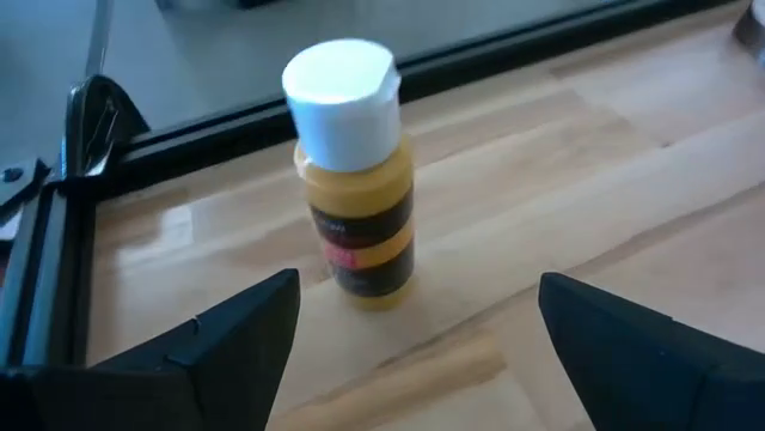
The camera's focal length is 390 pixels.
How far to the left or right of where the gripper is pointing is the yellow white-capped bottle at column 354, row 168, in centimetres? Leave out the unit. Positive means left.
1.8
